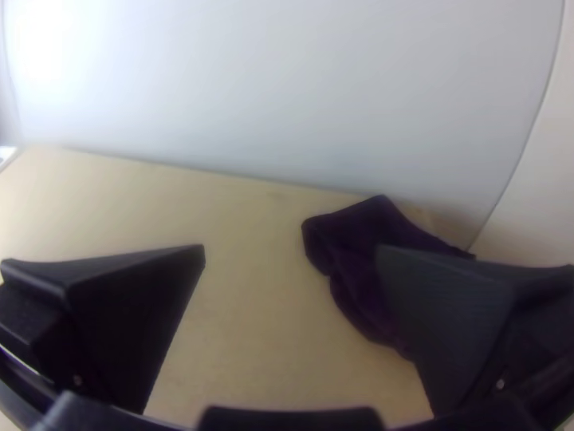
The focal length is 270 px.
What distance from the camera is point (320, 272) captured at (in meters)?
0.402

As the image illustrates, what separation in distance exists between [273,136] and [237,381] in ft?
1.636

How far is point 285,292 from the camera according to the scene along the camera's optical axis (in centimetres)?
37.5

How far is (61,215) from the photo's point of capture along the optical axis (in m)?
0.427

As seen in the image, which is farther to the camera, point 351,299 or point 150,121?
point 150,121

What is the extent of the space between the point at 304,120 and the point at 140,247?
416 millimetres

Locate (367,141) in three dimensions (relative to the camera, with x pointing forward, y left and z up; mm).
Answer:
(575, -180, 162)

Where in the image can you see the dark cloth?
(356, 256)

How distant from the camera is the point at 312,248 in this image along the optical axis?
0.415 meters

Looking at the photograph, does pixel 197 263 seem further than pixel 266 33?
No

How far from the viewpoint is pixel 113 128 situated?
653 millimetres

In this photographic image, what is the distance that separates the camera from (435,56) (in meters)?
0.419

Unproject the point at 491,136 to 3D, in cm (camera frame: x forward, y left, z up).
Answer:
(50.0, -49.0, 17.4)

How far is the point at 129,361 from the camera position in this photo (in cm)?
5.9

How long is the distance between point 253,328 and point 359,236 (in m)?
0.209

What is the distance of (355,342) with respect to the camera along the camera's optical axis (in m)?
0.324

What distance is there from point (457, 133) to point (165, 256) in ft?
2.106

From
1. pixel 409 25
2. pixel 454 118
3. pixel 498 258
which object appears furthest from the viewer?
pixel 498 258
